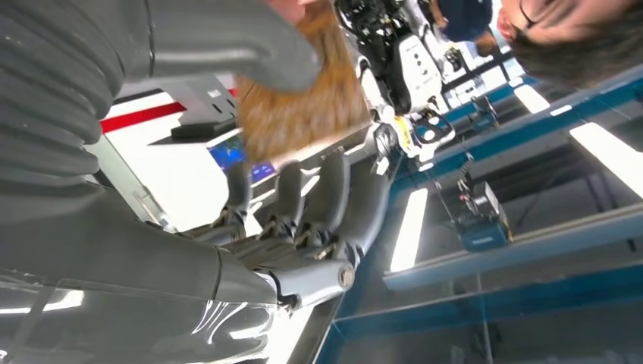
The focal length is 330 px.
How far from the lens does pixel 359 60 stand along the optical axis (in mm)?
1719

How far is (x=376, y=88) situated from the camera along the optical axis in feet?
5.84

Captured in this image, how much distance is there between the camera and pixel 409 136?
195.7 cm
